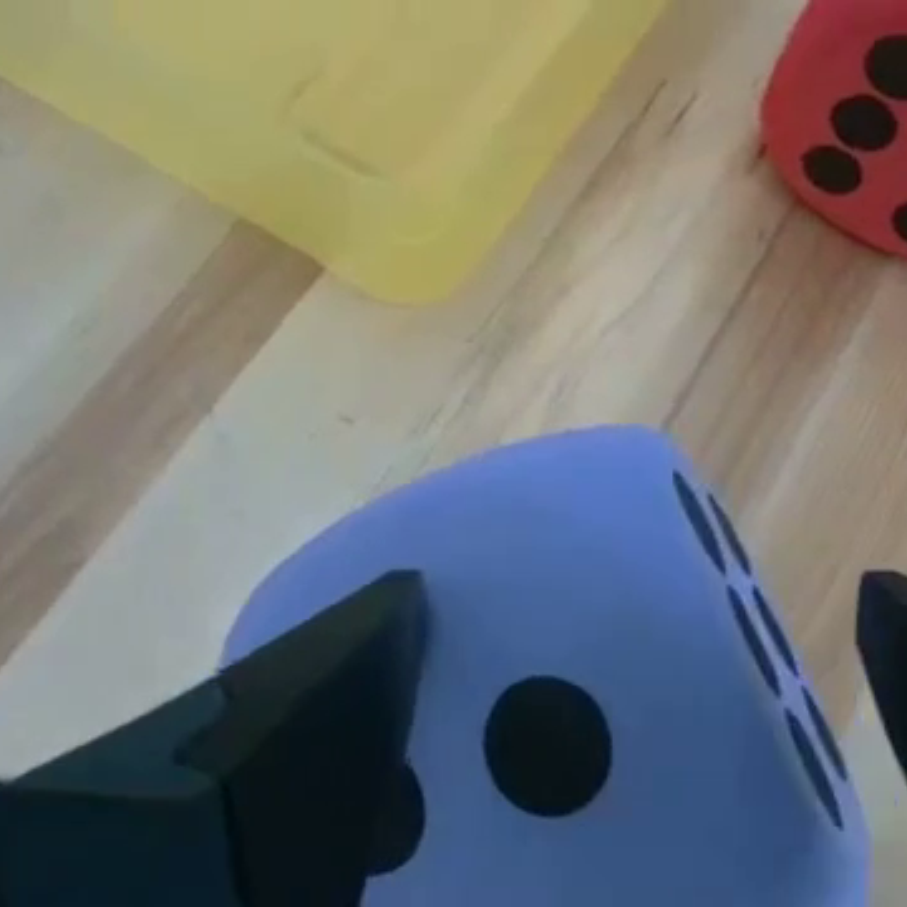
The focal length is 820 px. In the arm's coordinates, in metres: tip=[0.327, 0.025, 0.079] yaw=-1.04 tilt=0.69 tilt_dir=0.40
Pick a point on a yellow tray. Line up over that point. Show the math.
Yellow tray: at (366, 122)
Spot straight below the gripper: (652, 603)
Offset right in the picture ~ -0.061 m
Offset up in the picture ~ 0.148 m
Picture right, in the arm's axes = (cos(yaw), sin(yaw)) = (cos(-1.04), sin(-1.04)) = (0.506, -0.862)
Picture up, in the arm's axes = (-sin(yaw), cos(yaw)) = (0.862, 0.506)
Move = offset right * picture right + offset up * picture up = -0.061 * (0.506, -0.862) + 0.148 * (0.862, 0.506) = (0.097, 0.127) m
Target = tip + move = (0.327, 0.025) + (0.097, 0.127) = (0.424, 0.152) m
Length of the move = sqrt(0.097**2 + 0.127**2) = 0.160 m
Lined up to begin with (within 0.02 m)? 0.160 >= 0.02, so no
